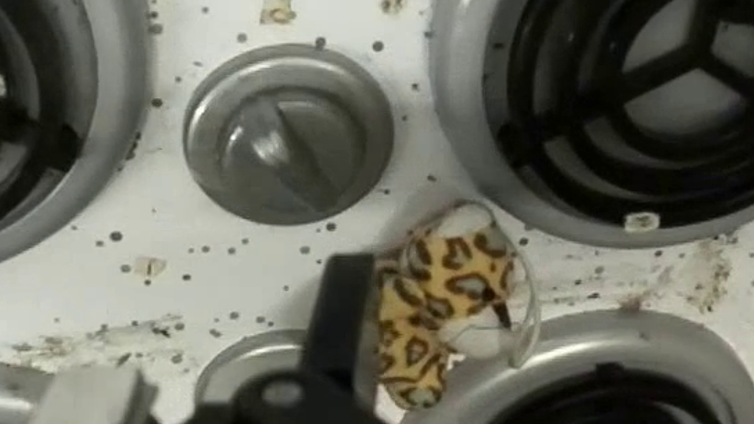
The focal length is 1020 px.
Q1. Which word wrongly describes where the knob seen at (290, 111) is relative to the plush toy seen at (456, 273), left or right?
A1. right

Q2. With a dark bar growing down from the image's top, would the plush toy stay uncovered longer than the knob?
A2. yes

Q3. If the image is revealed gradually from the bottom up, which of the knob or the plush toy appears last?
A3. the knob

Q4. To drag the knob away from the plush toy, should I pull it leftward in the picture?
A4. yes

